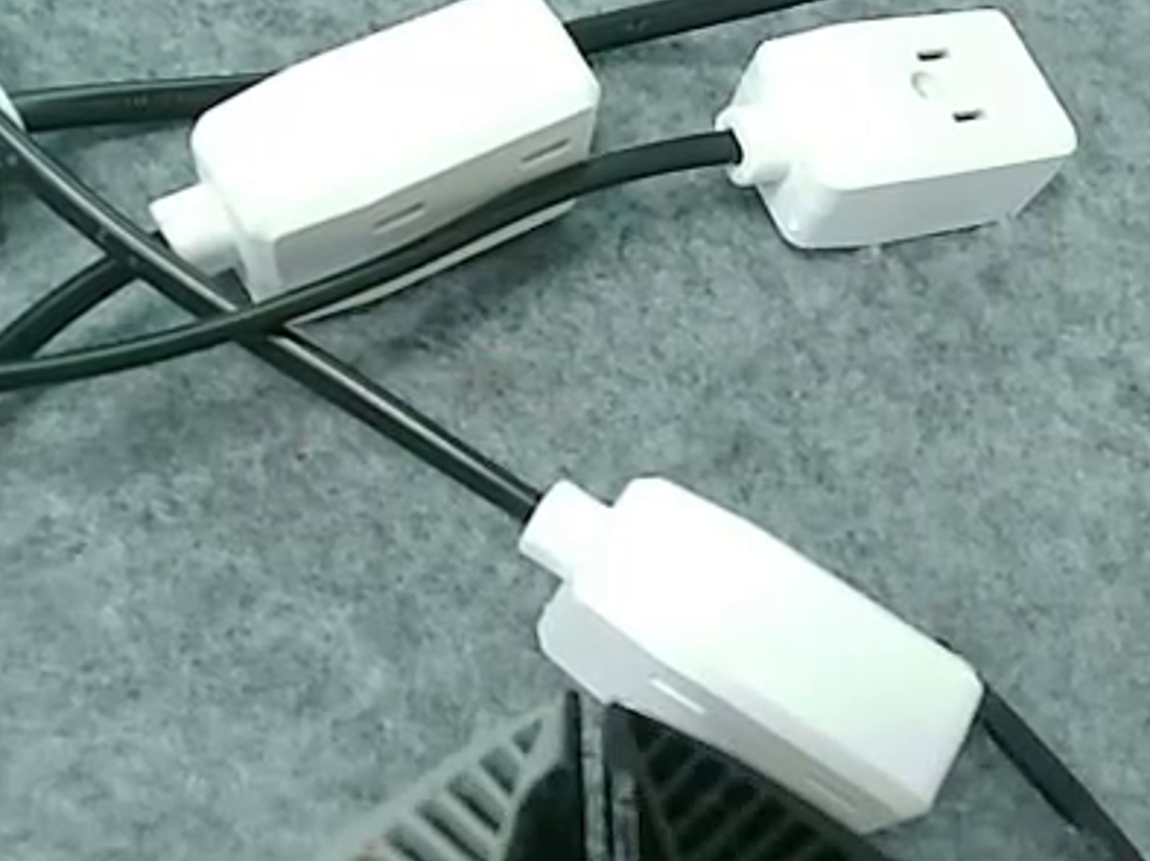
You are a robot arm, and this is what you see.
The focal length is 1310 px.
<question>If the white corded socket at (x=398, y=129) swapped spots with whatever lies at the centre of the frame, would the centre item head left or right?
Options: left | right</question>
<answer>left</answer>
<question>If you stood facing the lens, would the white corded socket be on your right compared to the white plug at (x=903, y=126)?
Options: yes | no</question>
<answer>yes</answer>
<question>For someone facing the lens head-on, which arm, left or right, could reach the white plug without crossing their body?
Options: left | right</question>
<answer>left</answer>
